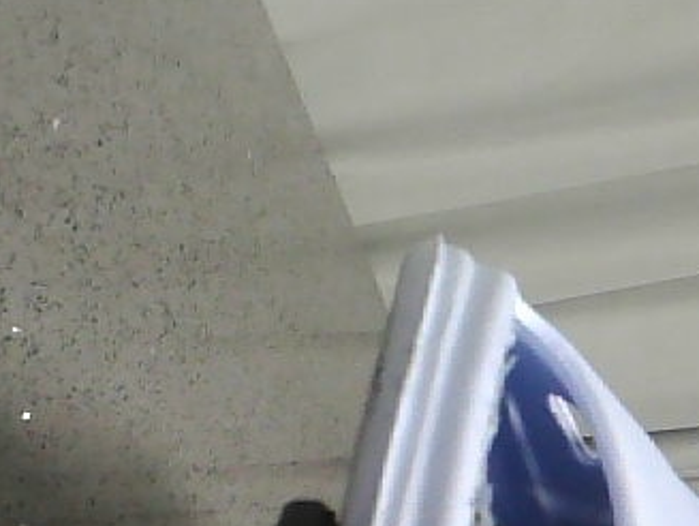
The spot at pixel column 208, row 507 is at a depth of 46.5 cm.
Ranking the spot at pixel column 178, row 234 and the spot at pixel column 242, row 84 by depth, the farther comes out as the spot at pixel column 242, row 84.
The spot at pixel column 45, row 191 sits 36.9 cm from the camera.
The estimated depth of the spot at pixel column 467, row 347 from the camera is 10.7 cm.
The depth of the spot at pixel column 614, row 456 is 14.7 cm.
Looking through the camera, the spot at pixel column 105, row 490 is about 38.3 cm away.
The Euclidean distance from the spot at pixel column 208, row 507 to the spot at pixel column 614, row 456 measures 34.3 cm.
